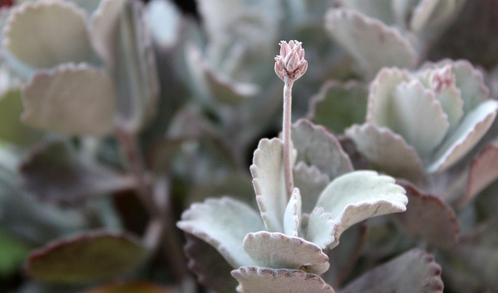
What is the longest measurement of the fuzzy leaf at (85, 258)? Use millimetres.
65 mm.
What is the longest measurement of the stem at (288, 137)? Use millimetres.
45 mm.
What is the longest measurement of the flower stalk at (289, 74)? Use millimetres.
56 mm.
